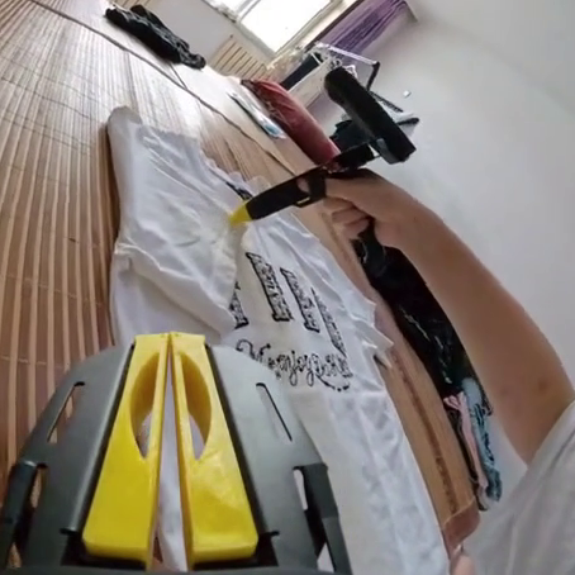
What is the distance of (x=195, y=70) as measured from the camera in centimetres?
192.1

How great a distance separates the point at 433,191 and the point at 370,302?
4261 mm

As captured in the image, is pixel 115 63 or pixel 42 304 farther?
pixel 115 63

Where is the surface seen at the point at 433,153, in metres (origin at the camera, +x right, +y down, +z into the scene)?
(2.299, -1.999, 5.252)

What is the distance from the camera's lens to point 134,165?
0.599m

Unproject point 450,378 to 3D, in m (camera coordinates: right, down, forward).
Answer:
(0.868, 0.428, 1.793)

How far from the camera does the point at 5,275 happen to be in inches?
11.10

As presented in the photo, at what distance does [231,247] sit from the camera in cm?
70.8

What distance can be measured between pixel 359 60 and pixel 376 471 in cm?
545.7

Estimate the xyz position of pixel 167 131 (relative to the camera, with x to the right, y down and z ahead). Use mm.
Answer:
(-286, -418, 866)

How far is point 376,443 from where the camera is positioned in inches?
33.06

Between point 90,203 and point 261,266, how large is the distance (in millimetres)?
406

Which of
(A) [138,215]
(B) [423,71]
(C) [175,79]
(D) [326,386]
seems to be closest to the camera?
(A) [138,215]

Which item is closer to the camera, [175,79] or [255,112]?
[175,79]

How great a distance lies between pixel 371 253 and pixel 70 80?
1420 millimetres

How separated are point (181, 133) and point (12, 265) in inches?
27.61

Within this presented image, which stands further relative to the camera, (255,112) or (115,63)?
(255,112)

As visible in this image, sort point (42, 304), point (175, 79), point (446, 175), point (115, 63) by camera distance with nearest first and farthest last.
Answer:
1. point (42, 304)
2. point (115, 63)
3. point (175, 79)
4. point (446, 175)

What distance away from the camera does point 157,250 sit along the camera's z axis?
487 mm

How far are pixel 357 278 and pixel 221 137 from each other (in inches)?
30.70

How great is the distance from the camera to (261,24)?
5756mm

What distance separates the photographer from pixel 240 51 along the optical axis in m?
5.730

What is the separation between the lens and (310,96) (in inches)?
214.19
